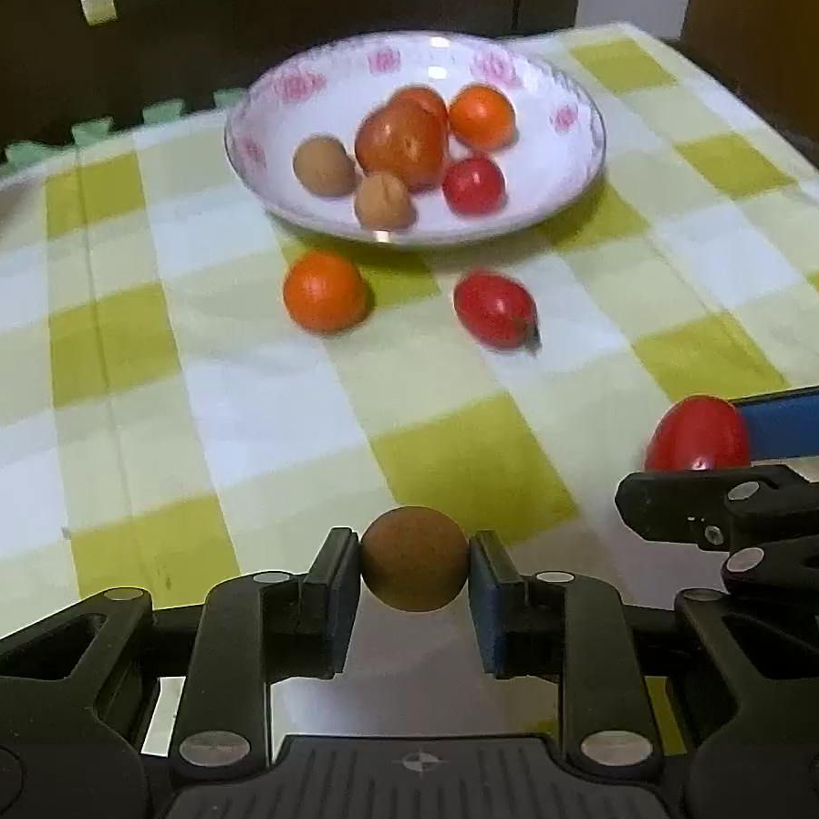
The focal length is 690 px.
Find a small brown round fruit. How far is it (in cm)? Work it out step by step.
Position in the image: (413, 549)
Opposite edges: (414, 506), (414, 612)
Span in pixels = 612 - 506 = 106 px
Real span ≈ 2.3 cm
Depth = focal length · real span / span in pixels = 690 · 2.3 / 106 = 15.0 cm
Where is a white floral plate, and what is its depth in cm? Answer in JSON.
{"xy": [322, 92], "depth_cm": 35.0}
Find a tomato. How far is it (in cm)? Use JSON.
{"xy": [702, 434], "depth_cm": 16.9}
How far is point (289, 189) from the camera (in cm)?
30.5
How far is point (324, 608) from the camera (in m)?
0.109
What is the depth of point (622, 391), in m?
0.256
